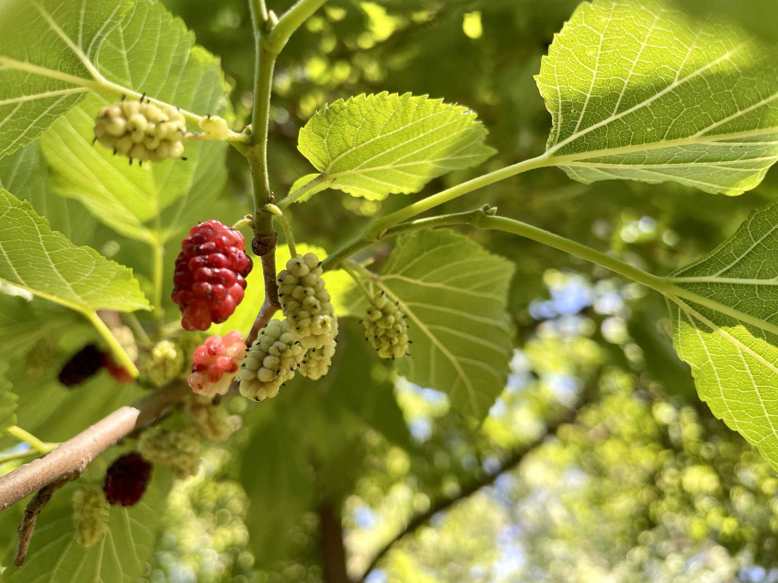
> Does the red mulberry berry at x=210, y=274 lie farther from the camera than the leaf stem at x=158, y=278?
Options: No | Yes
No
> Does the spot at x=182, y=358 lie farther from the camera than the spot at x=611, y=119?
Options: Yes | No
Yes
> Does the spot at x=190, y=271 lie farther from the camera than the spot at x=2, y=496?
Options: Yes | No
Yes
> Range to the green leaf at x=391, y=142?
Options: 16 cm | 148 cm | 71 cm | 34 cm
16 cm
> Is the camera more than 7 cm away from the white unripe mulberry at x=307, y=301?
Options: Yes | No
Yes
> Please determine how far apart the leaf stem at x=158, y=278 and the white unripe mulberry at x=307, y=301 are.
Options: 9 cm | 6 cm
9 cm
